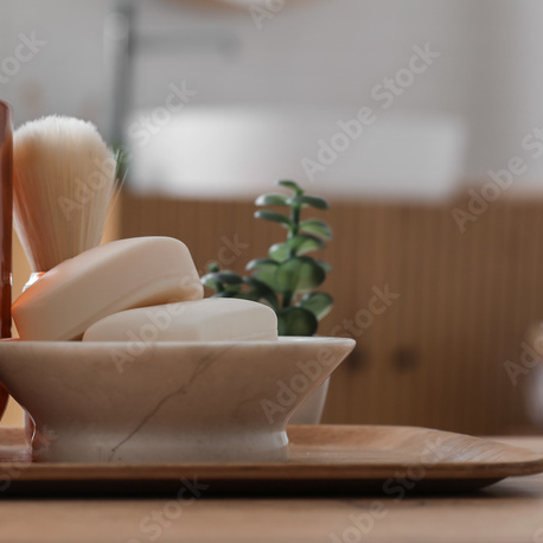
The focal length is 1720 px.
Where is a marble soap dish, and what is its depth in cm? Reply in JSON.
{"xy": [164, 397], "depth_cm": 59.2}
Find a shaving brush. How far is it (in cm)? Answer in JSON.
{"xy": [61, 189], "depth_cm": 66.4}
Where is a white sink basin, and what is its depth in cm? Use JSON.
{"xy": [293, 153], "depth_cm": 193.2}
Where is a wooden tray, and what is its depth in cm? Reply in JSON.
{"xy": [27, 478], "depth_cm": 57.3}
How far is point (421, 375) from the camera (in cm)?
189.9
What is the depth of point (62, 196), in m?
0.66
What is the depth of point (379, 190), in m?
1.93
